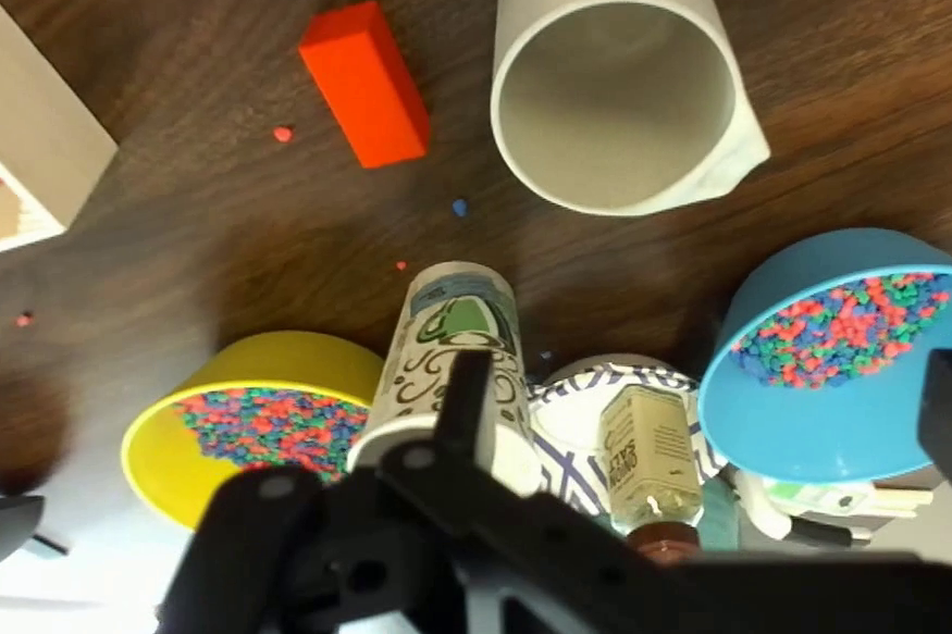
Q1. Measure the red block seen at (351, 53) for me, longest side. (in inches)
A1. Looks like 2.6 in.

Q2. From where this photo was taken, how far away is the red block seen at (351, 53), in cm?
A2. The camera is 31.4 cm from the red block seen at (351, 53).

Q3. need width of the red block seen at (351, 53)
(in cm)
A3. 3.7 cm wide.

